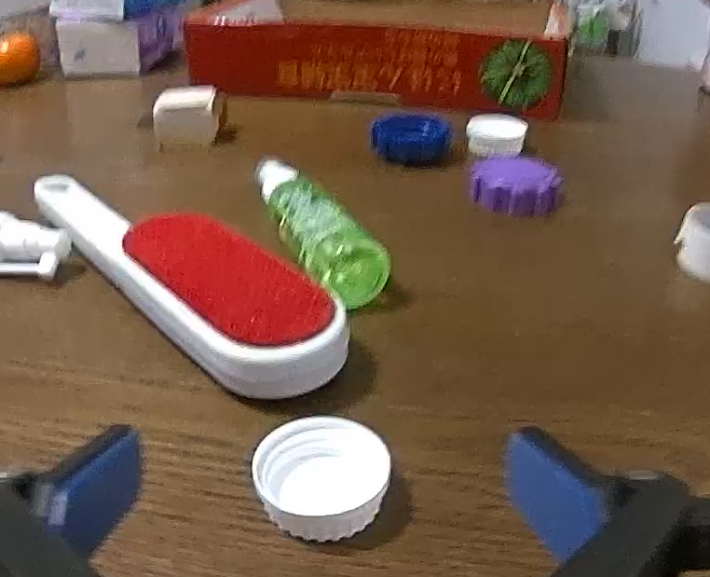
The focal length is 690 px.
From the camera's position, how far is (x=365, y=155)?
46.6 cm

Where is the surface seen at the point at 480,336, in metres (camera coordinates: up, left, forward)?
(-0.020, -0.053, 0.290)

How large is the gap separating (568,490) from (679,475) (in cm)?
13.7

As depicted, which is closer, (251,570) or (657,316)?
(251,570)

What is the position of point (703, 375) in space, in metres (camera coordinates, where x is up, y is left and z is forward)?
(-0.037, -0.146, 0.264)

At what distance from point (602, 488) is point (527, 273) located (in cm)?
23.9

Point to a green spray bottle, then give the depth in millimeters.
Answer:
(328, 230), 305 millimeters

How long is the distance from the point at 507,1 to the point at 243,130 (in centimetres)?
36.2

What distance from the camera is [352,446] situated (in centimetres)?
21.4

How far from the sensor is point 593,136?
0.511 metres

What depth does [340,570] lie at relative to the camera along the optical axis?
0.626ft

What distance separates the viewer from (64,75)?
2.299ft

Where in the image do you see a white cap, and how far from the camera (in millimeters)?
(320, 477), 207 millimeters

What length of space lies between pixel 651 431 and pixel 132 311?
22.4cm

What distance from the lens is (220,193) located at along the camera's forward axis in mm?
414

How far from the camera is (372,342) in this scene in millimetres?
286

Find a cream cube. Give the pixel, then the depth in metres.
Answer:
(188, 116), 0.473 metres

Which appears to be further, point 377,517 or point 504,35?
point 504,35

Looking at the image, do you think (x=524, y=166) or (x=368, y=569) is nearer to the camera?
(x=368, y=569)

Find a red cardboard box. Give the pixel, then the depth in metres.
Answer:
(375, 58), 0.540 metres

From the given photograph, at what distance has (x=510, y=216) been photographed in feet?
1.266
